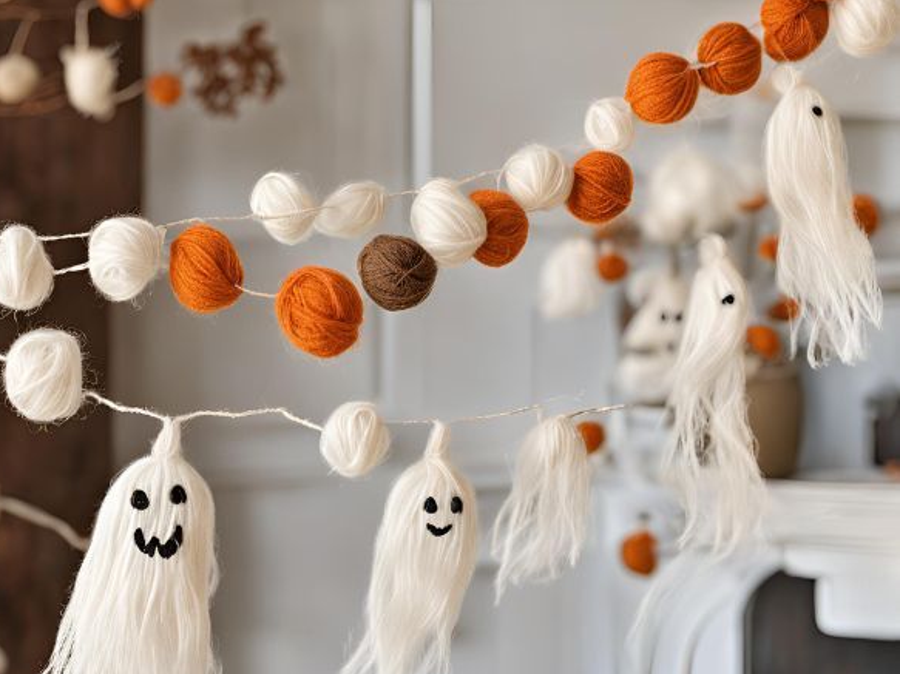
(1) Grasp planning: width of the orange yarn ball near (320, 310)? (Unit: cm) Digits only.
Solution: 4.2
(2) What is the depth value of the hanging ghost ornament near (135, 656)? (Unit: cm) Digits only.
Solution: 81.3
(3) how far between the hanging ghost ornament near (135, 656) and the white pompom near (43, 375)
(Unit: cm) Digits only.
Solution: 13.4
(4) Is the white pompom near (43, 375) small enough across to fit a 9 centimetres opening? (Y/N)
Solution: Y
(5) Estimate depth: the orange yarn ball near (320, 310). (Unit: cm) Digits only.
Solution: 80.0
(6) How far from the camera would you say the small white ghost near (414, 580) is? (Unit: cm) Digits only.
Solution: 85.3
